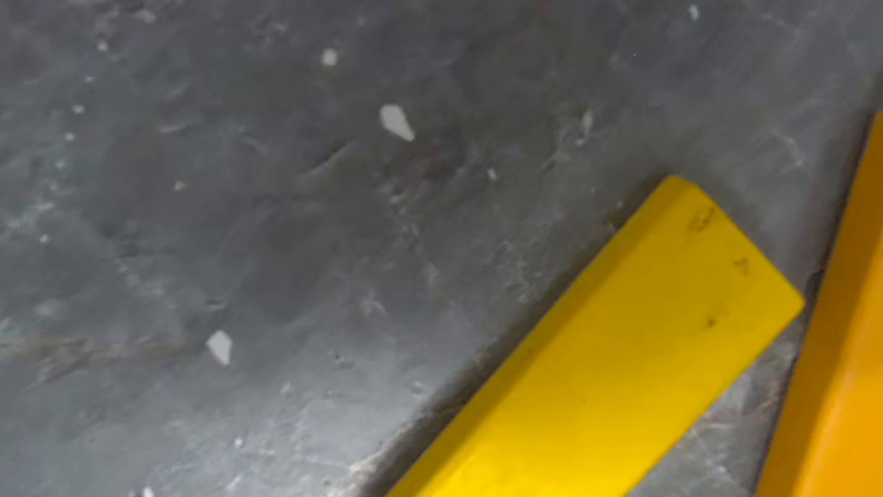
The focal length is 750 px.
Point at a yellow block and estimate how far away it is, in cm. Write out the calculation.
Location: (682, 302)
Opposite edges: (503, 364), (632, 486)
Apparent span = √((632 - 503)² + (486 - 364)²) = 178 px
Real span ≈ 3.2 cm
Depth = focal length × real span / apparent span = 750 × 3.2 / 178 = 13.5 cm
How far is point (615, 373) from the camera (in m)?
0.133
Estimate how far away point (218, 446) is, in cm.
14.6
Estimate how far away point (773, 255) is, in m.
0.145
